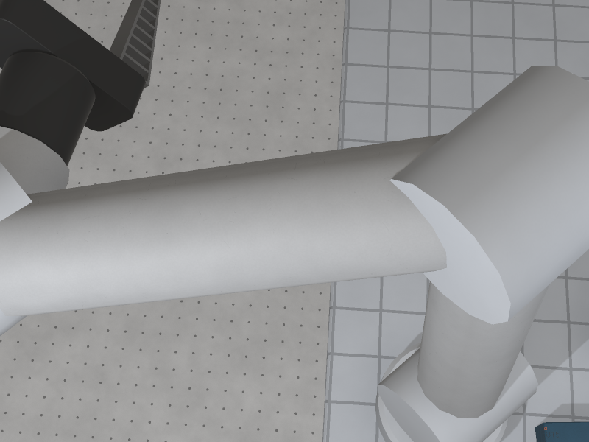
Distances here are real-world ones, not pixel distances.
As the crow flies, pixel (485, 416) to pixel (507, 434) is 13.3cm.
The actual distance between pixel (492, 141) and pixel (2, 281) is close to 25.1cm.
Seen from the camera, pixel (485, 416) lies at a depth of 67.8cm.
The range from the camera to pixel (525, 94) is 41.2cm.
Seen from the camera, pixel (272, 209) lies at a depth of 42.6cm.
